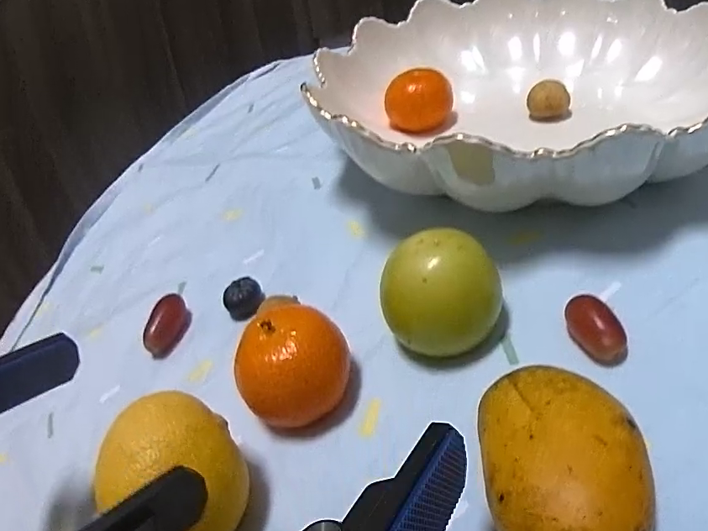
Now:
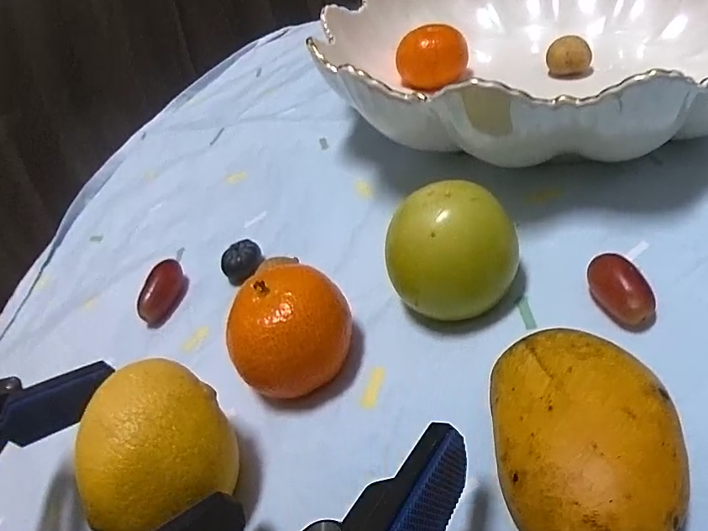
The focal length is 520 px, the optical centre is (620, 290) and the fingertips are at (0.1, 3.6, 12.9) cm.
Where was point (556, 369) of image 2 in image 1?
[536, 402]
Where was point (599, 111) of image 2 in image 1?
[574, 162]
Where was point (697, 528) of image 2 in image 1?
out of view
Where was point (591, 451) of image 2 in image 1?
[567, 474]
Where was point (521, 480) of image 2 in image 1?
[507, 499]
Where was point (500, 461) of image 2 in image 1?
[487, 482]
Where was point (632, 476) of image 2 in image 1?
[603, 496]
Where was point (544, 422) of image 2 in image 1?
[526, 448]
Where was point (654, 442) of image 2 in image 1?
[622, 465]
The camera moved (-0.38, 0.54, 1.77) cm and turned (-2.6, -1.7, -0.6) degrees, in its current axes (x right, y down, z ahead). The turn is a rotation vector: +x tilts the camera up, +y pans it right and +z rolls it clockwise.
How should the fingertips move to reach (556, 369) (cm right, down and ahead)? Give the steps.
Match in image 1: (536, 402)
Lens distortion: small
Corrected for the turn = (536, 402) rotated by (2.6, 1.7, 0.6) degrees = (551, 376)
Parallax in y = 376 − 369 = 7 px, too small to triangulate
Estimated depth ≈ 13.3 cm
Right of the camera = (x − centre x) × depth ÷ focal length = (556 − 620) × 13.3 ÷ 520 = -1.6 cm
Down from the camera = (y − centre y) × depth ÷ focal length = (369 − 290) × 13.3 ÷ 520 = 2.0 cm
Offset = (right, down, depth) − fingertips = (-1.6, 2.0, 13.3) − (0.1, 3.6, 12.9) = (-1.7, -1.6, 0.4) cm
Between the fingers? maybe
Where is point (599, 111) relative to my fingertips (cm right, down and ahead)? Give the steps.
Match in image 1: (574, 162)
Lens distortion: too large to triangulate
Estimated depth ≈ 18.1 cm
Right of the camera ≈ -0.8 cm
Down from the camera ≈ -6.5 cm
Offset = (right, down, depth) − fingertips = (-0.8, -6.5, 18.1) − (0.1, 3.6, 12.9) = (-0.9, -10.1, 5.2) cm
Between the fingers? no
